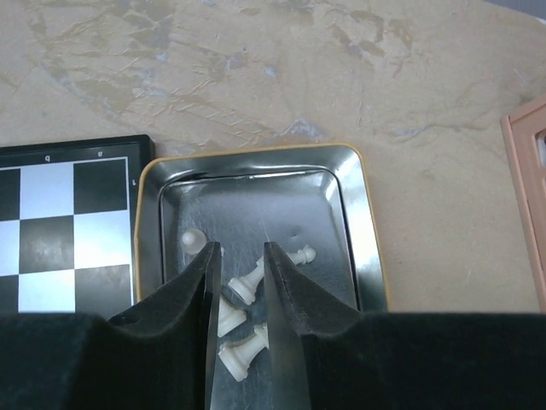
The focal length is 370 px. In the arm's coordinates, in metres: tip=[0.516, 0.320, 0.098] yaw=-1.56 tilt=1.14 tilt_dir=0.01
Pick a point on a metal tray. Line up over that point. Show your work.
Metal tray: at (282, 196)
Spot straight below the gripper: (243, 267)
Offset right in the image ≈ 0.024 m
Offset up in the image ≈ 0.044 m
Image right, in the arm's axes = (cos(yaw), sin(yaw)) = (cos(-1.56), sin(-1.56)) = (0.011, -1.000)
Image up, in the arm's axes = (-sin(yaw), cos(yaw)) = (1.000, 0.011)
Move = offset right * image right + offset up * image up = 0.024 * (0.011, -1.000) + 0.044 * (1.000, 0.011) = (0.044, -0.024) m
Goal = tip + move = (0.516, 0.320) + (0.044, -0.024) = (0.560, 0.296) m
Length of the move = sqrt(0.044^2 + (-0.024)^2) = 0.050 m
Lined up to begin with (within 0.02 m)? 0.050 >= 0.02, so no
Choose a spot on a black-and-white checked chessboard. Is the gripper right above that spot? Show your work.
Black-and-white checked chessboard: at (6, 219)
Spot straight below the gripper: (243, 267)
Offset right in the image ≈ -0.138 m
Offset up in the image ≈ 0.024 m
Image right, in the arm's axes = (cos(yaw), sin(yaw)) = (cos(-1.56), sin(-1.56)) = (0.011, -1.000)
Image up, in the arm's axes = (-sin(yaw), cos(yaw)) = (1.000, 0.011)
Move = offset right * image right + offset up * image up = -0.138 * (0.011, -1.000) + 0.024 * (1.000, 0.011) = (0.022, 0.138) m
Goal = tip + move = (0.516, 0.320) + (0.022, 0.138) = (0.538, 0.458) m
Length of the move = sqrt(0.022^2 + 0.138^2) = 0.140 m
Lined up (within 0.02 m)? 0.140 >= 0.02, so no
